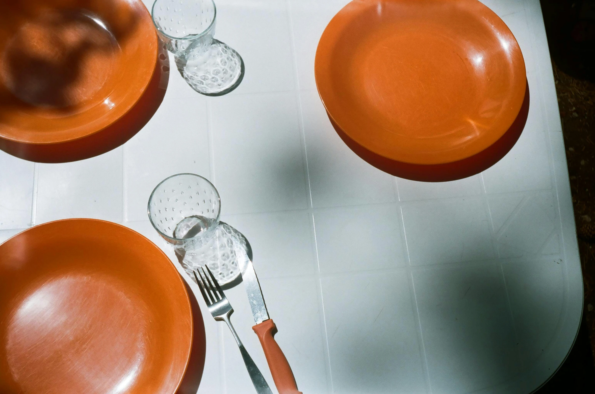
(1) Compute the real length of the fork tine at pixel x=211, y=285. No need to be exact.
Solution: 5 cm
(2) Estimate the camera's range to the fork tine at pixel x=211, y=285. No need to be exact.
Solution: 62 cm
